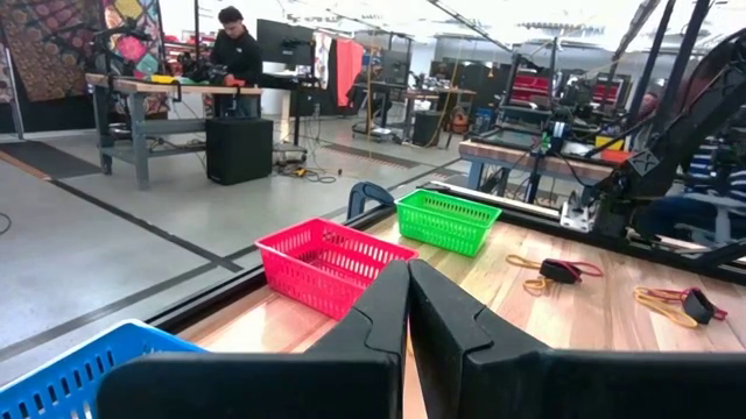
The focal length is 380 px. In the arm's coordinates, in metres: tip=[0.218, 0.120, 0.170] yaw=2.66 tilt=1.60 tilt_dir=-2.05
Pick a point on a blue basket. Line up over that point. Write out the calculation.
Blue basket: pixel (53, 393)
Spot straight below the gripper: below the picture
Error right in the picture ≈ -0.192 m
Error up in the picture ≈ 0.080 m
Picture right, in the arm's axes = (cos(yaw), sin(yaw)) = (cos(2.66), sin(2.66)) = (-0.886, 0.463)
Picture up, in the arm's axes = (-sin(yaw), cos(yaw)) = (-0.463, -0.886)
Move = error right · picture right + error up · picture up = -0.192 · (-0.886, 0.463) + 0.080 · (-0.463, -0.886) = (0.133, -0.160) m
Goal = tip + move = (0.218, 0.120) + (0.133, -0.160) = (0.351, -0.040) m
Distance to move = √(0.133² + (-0.160)²) = 0.208 m
Already lined up (within 0.02 m)? 0.208 ≥ 0.02, so no
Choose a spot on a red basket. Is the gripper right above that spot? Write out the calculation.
Red basket: pixel (345, 267)
Spot straight below the gripper: below the picture
Error right in the picture ≈ -0.034 m
Error up in the picture ≈ 0.333 m
Picture right, in the arm's axes = (cos(yaw), sin(yaw)) = (cos(2.66), sin(2.66)) = (-0.886, 0.463)
Picture up, in the arm's axes = (-sin(yaw), cos(yaw)) = (-0.463, -0.886)
Move = error right · picture right + error up · picture up = -0.034 · (-0.886, 0.463) + 0.333 · (-0.463, -0.886) = (-0.124, -0.311) m
Goal = tip + move = (0.218, 0.120) + (-0.124, -0.311) = (0.094, -0.191) m
Distance to move = √((-0.124)² + (-0.311)²) = 0.335 m
Lined up (within 0.02 m)? 0.335 ≥ 0.02, so no
